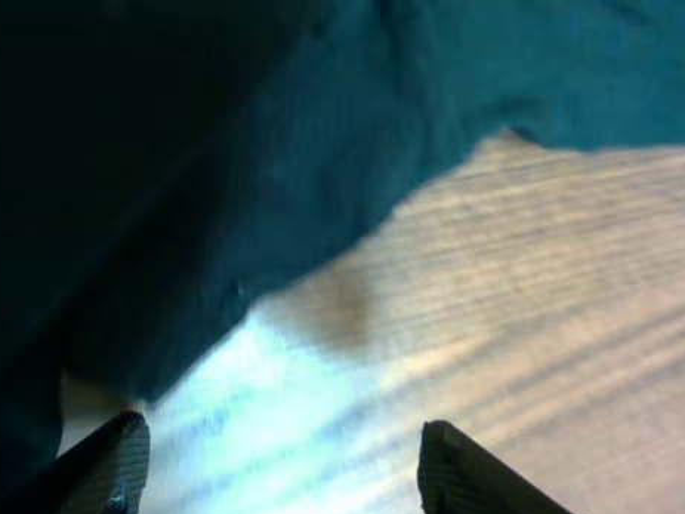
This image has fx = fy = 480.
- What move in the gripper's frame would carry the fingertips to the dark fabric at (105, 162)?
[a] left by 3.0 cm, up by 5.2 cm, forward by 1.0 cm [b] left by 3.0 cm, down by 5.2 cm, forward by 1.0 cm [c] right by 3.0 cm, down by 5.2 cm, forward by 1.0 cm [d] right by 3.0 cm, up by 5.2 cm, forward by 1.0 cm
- a
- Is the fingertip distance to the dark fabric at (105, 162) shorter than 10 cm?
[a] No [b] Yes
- b
